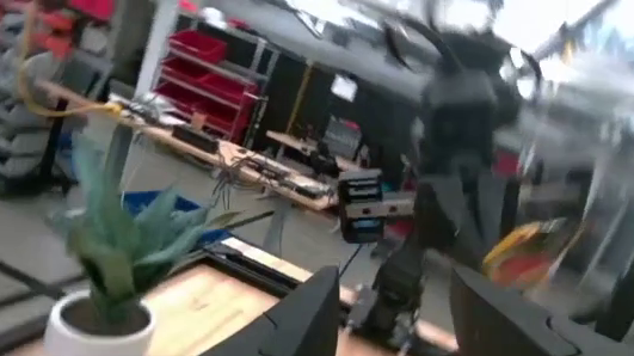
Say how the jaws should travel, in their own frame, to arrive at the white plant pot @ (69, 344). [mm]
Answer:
283 millimetres to the left / 177 millimetres down / 197 millimetres forward
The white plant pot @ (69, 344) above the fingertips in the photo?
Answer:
no
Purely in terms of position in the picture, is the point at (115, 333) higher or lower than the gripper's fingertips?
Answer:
lower
